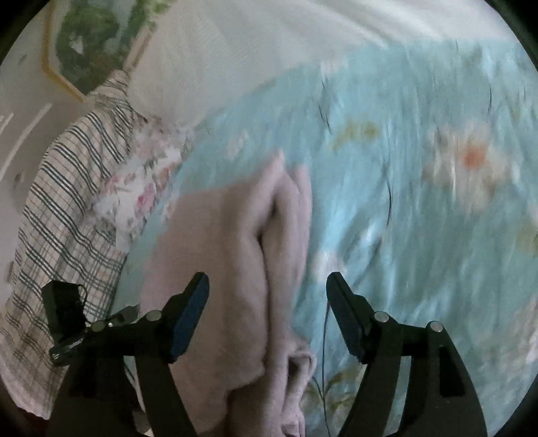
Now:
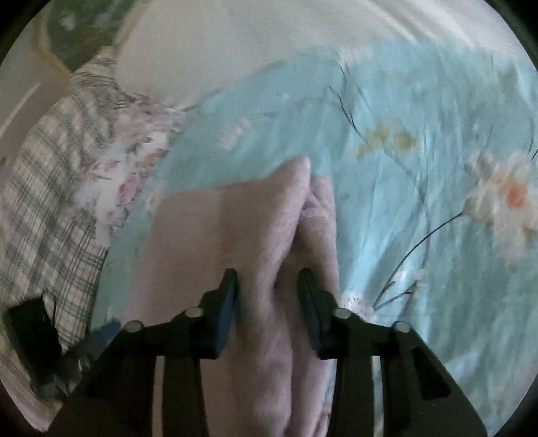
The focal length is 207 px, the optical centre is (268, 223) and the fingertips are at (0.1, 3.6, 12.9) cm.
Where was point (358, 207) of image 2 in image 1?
[331, 188]
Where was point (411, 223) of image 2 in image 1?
[376, 195]
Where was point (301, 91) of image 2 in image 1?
[289, 103]
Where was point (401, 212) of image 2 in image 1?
[367, 187]
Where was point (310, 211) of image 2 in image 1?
[285, 197]
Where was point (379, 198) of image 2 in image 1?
[348, 179]
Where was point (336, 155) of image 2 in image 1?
[315, 152]
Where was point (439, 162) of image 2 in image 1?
[400, 144]
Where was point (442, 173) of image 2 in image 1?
[402, 152]
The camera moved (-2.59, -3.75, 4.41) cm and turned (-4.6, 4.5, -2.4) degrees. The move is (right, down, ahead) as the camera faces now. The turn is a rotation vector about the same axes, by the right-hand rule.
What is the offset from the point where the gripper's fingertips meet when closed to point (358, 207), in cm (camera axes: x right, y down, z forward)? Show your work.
In image 1: (331, 188)
Lens distortion: too large to triangulate
Estimated depth ≈ 16.4 cm
Right of the camera ≈ 7.7 cm
Down from the camera ≈ -1.3 cm
Offset = (right, down, depth) − fingertips = (7.7, -1.3, 16.4) − (0.1, 3.6, 12.9) = (7.6, -4.9, 3.5) cm
Would closing now pinch that exact spot? no
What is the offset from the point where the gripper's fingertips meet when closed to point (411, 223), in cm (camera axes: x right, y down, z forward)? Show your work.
In image 1: (376, 195)
Lens distortion: too large to triangulate
Estimated depth ≈ 13.4 cm
Right of the camera ≈ 11.2 cm
Down from the camera ≈ 0.0 cm
Offset = (right, down, depth) − fingertips = (11.2, 0.0, 13.4) − (0.1, 3.6, 12.9) = (11.1, -3.6, 0.5) cm
Would closing now pinch that exact spot? no
